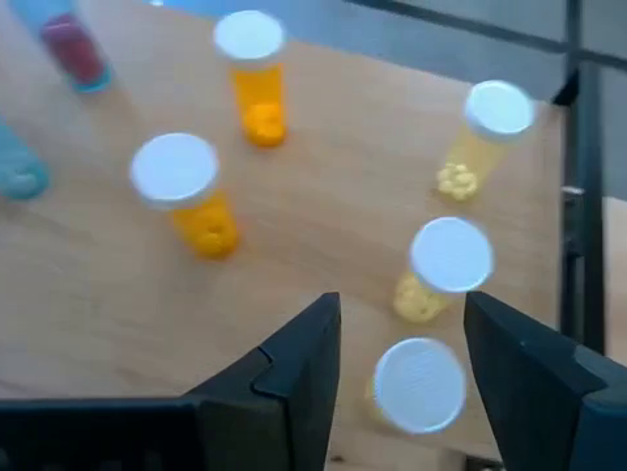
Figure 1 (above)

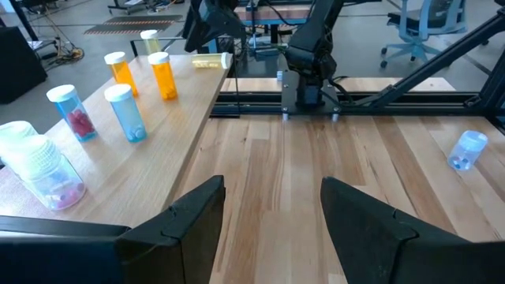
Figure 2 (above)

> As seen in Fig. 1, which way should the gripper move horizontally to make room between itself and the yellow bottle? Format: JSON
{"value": "right"}
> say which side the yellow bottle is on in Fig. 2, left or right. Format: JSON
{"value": "left"}
